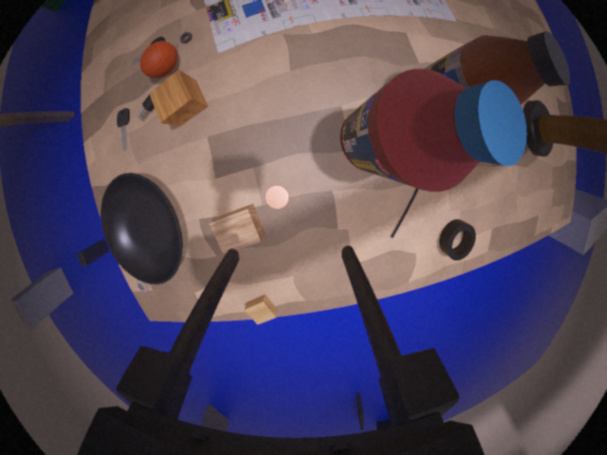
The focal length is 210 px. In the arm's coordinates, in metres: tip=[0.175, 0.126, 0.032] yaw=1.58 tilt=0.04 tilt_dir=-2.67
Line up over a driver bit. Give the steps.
Driver bit: pixel (404, 213)
Where the gripper would land: (294, 223)
Error right in the image ≈ 0.117 m
Error up in the image ≈ 0.010 m
Image right, in the arm's axes = (cos(yaw), sin(yaw)) = (cos(1.58), sin(1.58)) = (-0.009, 1.000)
Image up, in the arm's axes = (-sin(yaw), cos(yaw)) = (-1.000, -0.009)
Move = error right * image right + error up * image up = 0.117 * (-0.009, 1.000) + 0.010 * (-1.000, -0.009) = (-0.011, 0.117) m
Goal = tip + move = (0.175, 0.126) + (-0.011, 0.117) = (0.164, 0.243) m
Length of the move = sqrt((-0.011)^2 + 0.117^2) = 0.118 m
Already lined up (within 0.02 m)? 0.118 >= 0.02, so no
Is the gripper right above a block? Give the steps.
Block: pixel (238, 228)
Where the gripper would land: (294, 223)
Error right in the image ≈ -0.052 m
Error up in the image ≈ 0.004 m
Image right, in the arm's axes = (cos(yaw), sin(yaw)) = (cos(1.58), sin(1.58)) = (-0.009, 1.000)
Image up, in the arm's axes = (-sin(yaw), cos(yaw)) = (-1.000, -0.009)
Move = error right * image right + error up * image up = -0.052 * (-0.009, 1.000) + 0.004 * (-1.000, -0.009) = (-0.004, -0.052) m
Goal = tip + move = (0.175, 0.126) + (-0.004, -0.052) = (0.171, 0.074) m
Length of the move = sqrt((-0.004)^2 + (-0.052)^2) = 0.052 m
Lined up (within 0.02 m)? 0.052 >= 0.02, so no
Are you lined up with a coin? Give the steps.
Coin: pixel (277, 196)
Where the gripper would land: (294, 223)
Error right in the image ≈ -0.016 m
Error up in the image ≈ 0.029 m
Image right, in the arm's axes = (cos(yaw), sin(yaw)) = (cos(1.58), sin(1.58)) = (-0.009, 1.000)
Image up, in the arm's axes = (-sin(yaw), cos(yaw)) = (-1.000, -0.009)
Move = error right * image right + error up * image up = -0.016 * (-0.009, 1.000) + 0.029 * (-1.000, -0.009) = (-0.029, -0.016) m
Goal = tip + move = (0.175, 0.126) + (-0.029, -0.016) = (0.146, 0.110) m
Length of the move = sqrt((-0.029)^2 + (-0.016)^2) = 0.033 m
Lined up (within 0.02 m)? 0.033 >= 0.02, so no
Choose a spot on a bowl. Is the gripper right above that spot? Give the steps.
Bowl: pixel (141, 228)
Where the gripper would land: (294, 223)
Error right in the image ≈ -0.196 m
Error up in the image ≈ 0.001 m
Image right, in the arm's axes = (cos(yaw), sin(yaw)) = (cos(1.58), sin(1.58)) = (-0.009, 1.000)
Image up, in the arm's axes = (-sin(yaw), cos(yaw)) = (-1.000, -0.009)
Move = error right * image right + error up * image up = -0.196 * (-0.009, 1.000) + 0.001 * (-1.000, -0.009) = (0.001, -0.196) m
Goal = tip + move = (0.175, 0.126) + (0.001, -0.196) = (0.176, -0.070) m
Length of the move = sqrt(0.001^2 + (-0.196)^2) = 0.196 m
Lined up (within 0.02 m)? 0.196 >= 0.02, so no
